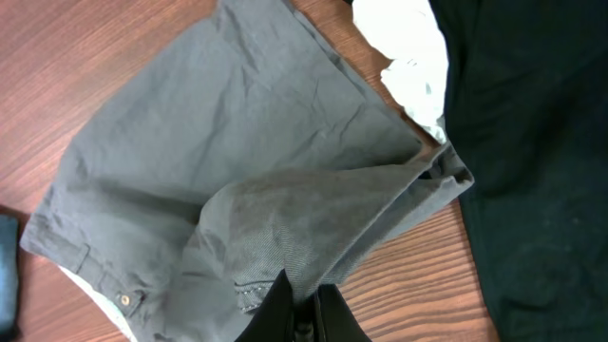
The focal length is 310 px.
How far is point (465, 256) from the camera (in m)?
0.332
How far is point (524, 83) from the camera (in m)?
0.295
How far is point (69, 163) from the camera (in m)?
0.404
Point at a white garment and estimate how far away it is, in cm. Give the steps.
Position in the image: (395, 23)
Edge pixels: (382, 79), (446, 49)
Apparent size = √((446 - 382)² + (79 - 49)²) = 71 px
True size ≈ 6.4 cm
Depth = focal length × true size / apparent size = 310 × 6.4 / 71 = 27.9 cm
